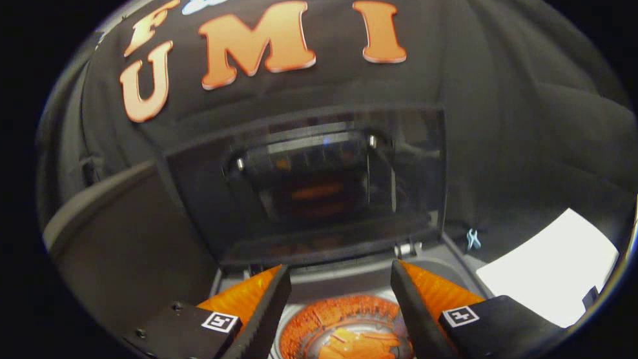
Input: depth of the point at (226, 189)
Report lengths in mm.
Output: approximately 271 millimeters
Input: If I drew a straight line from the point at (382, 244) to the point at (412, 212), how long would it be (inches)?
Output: approximately 3 inches
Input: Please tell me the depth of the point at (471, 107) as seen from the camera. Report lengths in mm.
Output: approximately 648 millimeters
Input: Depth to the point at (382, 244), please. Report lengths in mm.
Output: approximately 300 millimeters
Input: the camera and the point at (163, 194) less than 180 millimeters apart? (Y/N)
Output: N
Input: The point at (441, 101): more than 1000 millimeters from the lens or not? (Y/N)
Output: N
